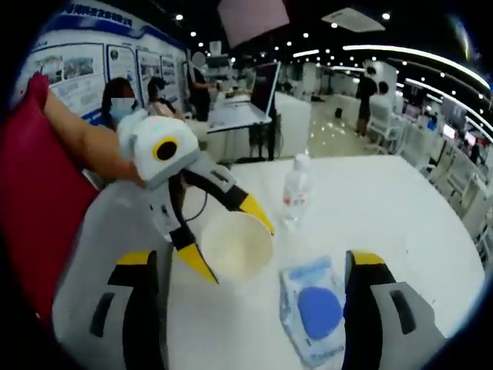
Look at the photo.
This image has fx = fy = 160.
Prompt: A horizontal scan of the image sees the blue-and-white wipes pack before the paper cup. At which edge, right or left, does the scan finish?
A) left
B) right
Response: A

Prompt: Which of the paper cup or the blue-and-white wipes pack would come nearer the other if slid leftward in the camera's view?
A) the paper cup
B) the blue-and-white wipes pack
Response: B

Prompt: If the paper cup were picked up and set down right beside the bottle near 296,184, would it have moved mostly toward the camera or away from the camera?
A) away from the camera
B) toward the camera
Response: A

